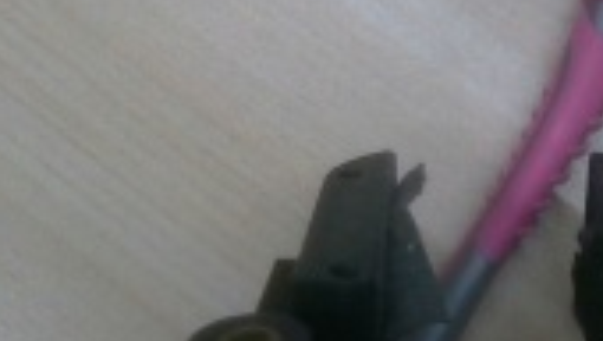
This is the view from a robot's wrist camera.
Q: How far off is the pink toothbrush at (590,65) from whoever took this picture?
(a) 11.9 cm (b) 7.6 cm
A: (a) 11.9 cm
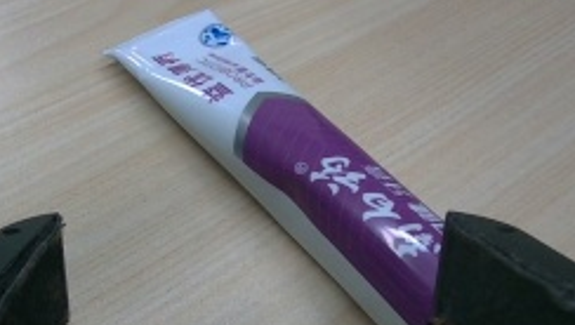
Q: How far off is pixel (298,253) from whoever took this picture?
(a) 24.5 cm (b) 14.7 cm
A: (b) 14.7 cm
